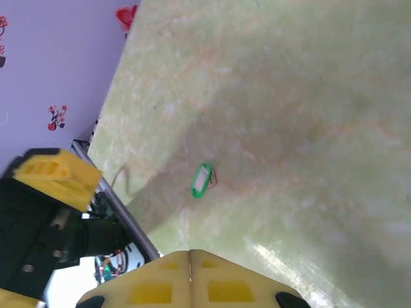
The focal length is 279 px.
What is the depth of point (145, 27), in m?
0.528
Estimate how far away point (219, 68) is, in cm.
37.1
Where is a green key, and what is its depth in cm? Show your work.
Position in the image: (201, 180)
Endpoints: (194, 197), (209, 163)
Size in pixels = √((209 - 194)² + (197 - 163)²) = 37 px
Actual size ≈ 5.0 cm
Depth = focal length · actual size / size in pixels = 279 · 5.0 / 37 = 37.7 cm
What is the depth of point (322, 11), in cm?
27.8
